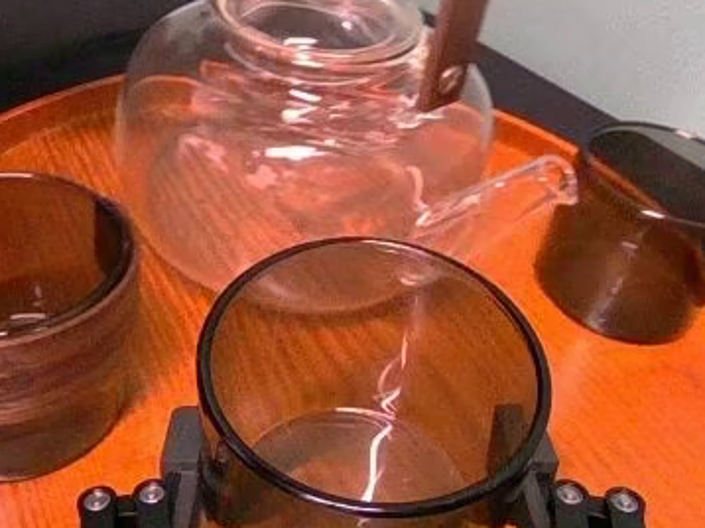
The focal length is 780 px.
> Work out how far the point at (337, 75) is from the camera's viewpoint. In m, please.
Approximately 0.24 m.
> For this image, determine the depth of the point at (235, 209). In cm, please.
It's about 25 cm away.
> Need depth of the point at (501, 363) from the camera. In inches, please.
It's 7 in away.
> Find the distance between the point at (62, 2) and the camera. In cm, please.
The depth is 46 cm.
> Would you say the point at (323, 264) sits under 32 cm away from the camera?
Yes
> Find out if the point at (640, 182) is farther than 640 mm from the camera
No
